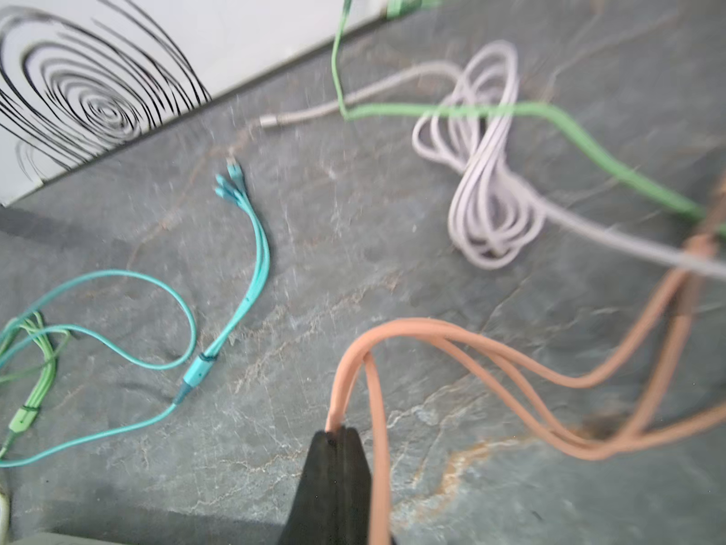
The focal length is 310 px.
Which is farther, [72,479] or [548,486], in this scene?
[72,479]

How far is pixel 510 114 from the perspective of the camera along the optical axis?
0.17 meters

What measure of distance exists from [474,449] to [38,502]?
14.80 inches

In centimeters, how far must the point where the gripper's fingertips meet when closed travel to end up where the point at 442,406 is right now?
8.7

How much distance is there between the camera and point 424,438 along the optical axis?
16.2cm

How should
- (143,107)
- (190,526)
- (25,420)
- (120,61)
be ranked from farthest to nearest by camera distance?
(143,107), (120,61), (25,420), (190,526)

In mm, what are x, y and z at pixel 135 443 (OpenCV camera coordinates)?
(-182, 128, 226)

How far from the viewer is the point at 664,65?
0.562 ft

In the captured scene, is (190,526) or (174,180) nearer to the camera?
(190,526)

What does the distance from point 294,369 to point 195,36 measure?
1.051ft

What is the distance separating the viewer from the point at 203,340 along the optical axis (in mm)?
229

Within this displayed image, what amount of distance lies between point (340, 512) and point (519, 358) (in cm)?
12.1

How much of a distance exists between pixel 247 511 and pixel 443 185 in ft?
0.74

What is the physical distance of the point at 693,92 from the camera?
0.537ft

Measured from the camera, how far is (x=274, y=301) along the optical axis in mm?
216

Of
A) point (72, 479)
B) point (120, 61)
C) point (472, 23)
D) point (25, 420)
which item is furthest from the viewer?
point (120, 61)

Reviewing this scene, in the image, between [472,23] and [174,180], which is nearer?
[472,23]

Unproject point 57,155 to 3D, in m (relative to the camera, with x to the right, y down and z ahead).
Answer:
(-0.466, -0.167, 0.417)

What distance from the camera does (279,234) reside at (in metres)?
0.23

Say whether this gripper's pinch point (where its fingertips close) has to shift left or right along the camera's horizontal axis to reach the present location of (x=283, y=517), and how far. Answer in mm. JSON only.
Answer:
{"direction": "left", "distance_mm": 36}

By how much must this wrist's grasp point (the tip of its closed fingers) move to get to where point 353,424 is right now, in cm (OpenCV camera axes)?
(0.4, 3.2, 8.1)

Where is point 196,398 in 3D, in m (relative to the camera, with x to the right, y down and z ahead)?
(-0.125, 0.088, 0.218)

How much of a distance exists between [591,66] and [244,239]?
24.6 cm

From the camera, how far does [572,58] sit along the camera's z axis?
7.39 inches

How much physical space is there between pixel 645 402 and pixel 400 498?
0.12m

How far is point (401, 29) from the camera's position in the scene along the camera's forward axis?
241 mm

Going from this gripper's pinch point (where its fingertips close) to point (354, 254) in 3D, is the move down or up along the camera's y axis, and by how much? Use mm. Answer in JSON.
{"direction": "up", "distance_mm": 61}
